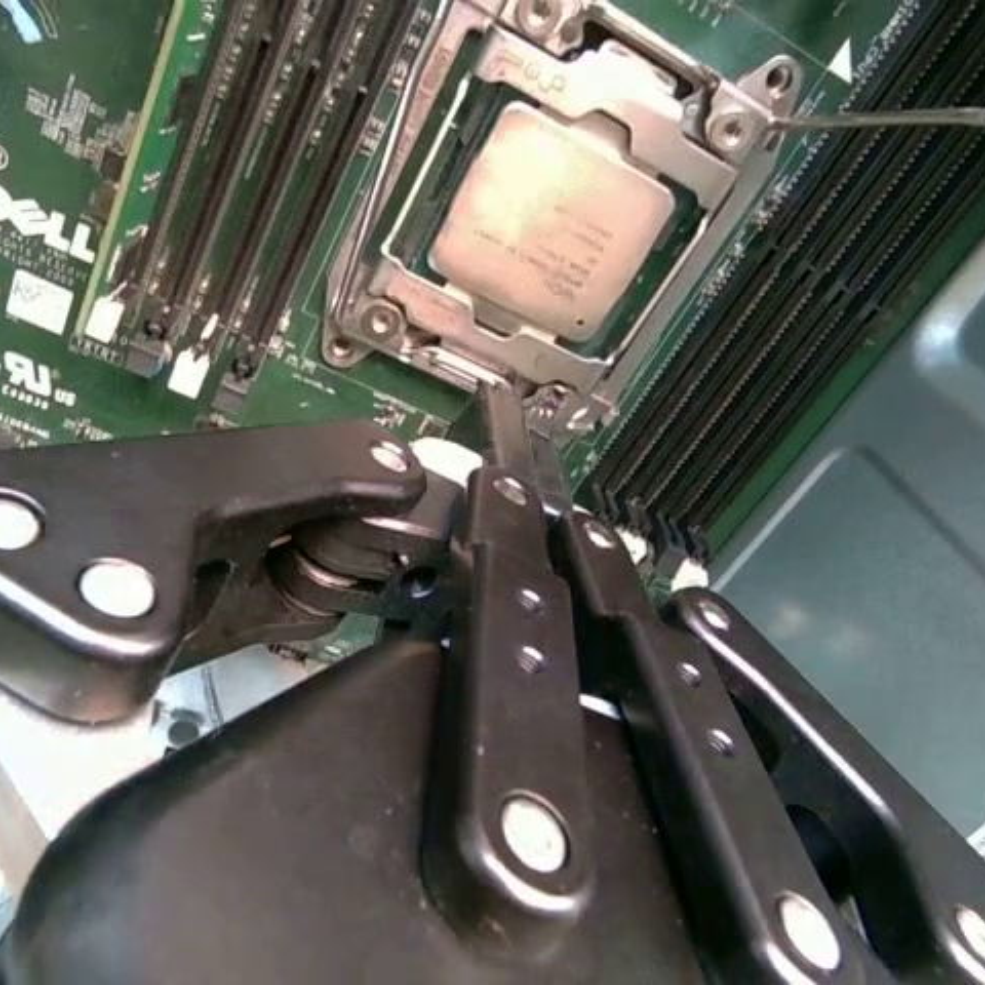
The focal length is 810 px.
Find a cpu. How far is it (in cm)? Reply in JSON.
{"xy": [553, 218], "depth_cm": 17.0}
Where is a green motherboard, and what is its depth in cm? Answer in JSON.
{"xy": [11, 269], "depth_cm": 18.1}
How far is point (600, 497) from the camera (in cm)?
20.8
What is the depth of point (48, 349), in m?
0.191
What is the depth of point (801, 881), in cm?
7.1
